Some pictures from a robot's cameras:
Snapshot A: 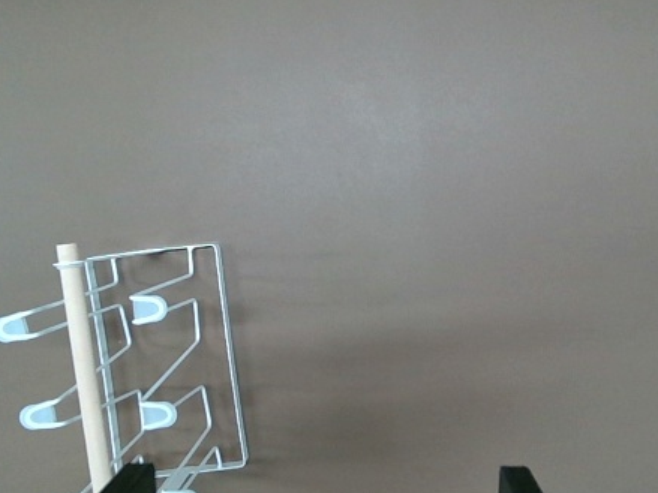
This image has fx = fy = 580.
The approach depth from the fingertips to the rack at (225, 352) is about 40.9 centimeters.
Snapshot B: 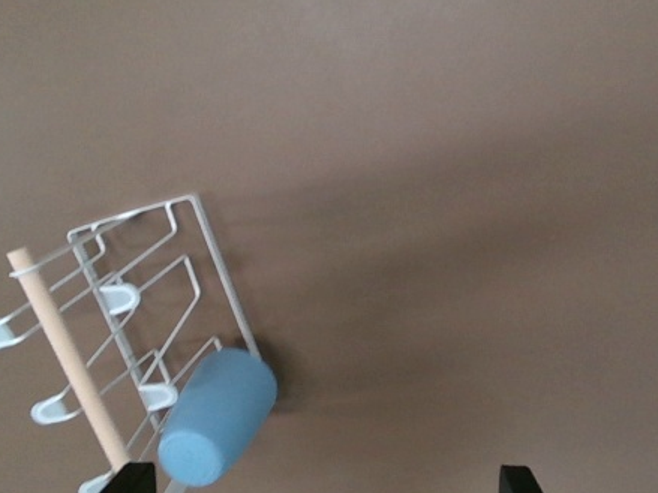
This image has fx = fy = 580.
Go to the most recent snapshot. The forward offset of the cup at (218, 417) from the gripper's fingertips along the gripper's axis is 29.2 centimeters.
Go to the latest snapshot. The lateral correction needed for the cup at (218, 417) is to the left.
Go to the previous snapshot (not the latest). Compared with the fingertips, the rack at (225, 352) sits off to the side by 13.2 centimeters left.
